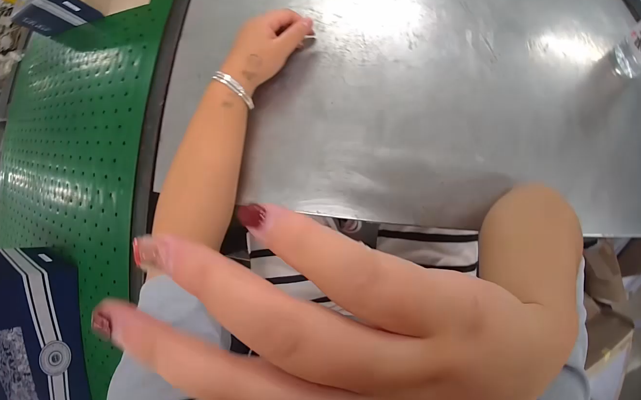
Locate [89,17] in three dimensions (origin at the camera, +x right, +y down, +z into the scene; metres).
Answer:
(-0.512, -0.414, 0.422)

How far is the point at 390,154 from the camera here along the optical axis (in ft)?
1.095

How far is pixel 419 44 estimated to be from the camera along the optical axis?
1.080 ft

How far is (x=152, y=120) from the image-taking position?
390 mm

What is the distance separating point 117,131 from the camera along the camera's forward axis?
40.7 cm

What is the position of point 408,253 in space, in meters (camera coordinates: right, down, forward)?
(0.140, 0.086, 0.451)

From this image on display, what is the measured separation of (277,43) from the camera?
0.306 m

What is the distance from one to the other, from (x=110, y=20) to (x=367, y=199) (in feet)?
2.093

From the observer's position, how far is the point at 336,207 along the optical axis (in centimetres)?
34.3

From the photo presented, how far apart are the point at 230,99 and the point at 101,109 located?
0.329 m

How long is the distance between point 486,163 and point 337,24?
0.856 feet

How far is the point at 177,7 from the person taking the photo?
15.34 inches

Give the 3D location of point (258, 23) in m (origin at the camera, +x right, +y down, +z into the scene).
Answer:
(-0.069, -0.212, 0.305)

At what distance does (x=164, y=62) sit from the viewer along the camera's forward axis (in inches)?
15.35

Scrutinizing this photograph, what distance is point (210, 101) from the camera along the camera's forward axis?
11.98 inches
